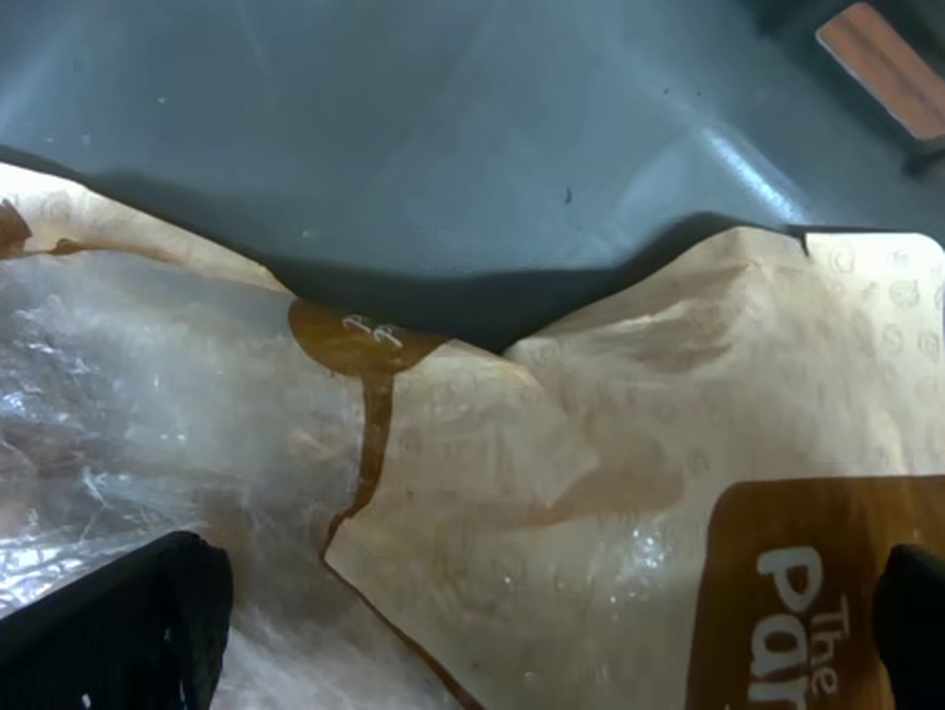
From the fingertips, the distance to the cream snack packet seen at x=509, y=576 comes to 0.2 inches.
